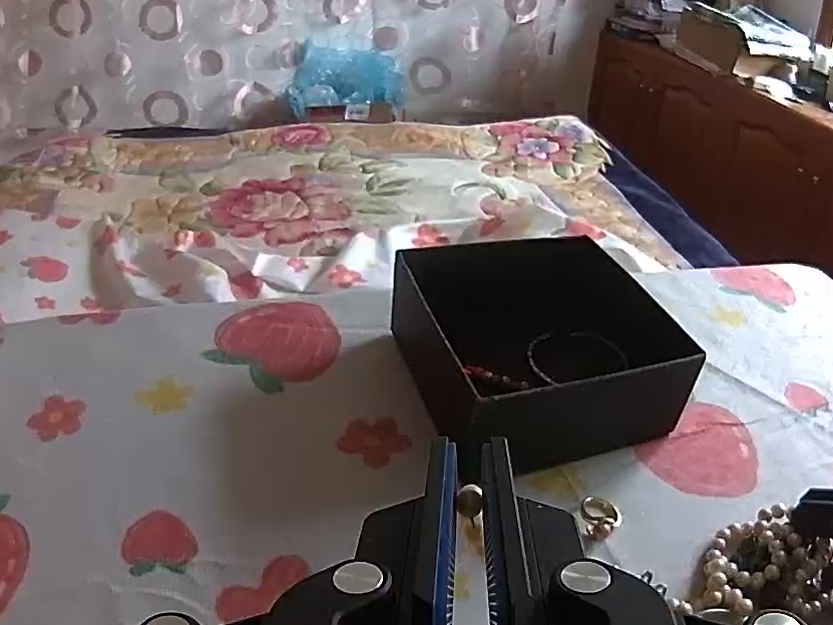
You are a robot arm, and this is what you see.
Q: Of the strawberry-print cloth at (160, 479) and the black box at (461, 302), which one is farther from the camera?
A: the black box
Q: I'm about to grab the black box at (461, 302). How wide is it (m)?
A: approx. 0.15 m
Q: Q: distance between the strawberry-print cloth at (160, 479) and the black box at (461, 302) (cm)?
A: approx. 20 cm
